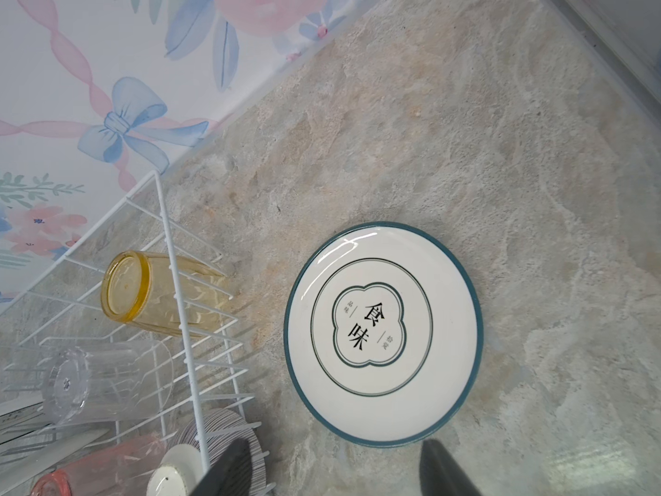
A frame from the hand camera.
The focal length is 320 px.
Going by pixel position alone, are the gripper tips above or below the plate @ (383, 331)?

Below

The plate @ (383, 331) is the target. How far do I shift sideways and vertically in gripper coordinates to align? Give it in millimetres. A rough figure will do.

Right 46 mm and down 79 mm

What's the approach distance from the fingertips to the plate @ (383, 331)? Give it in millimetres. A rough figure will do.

167 mm

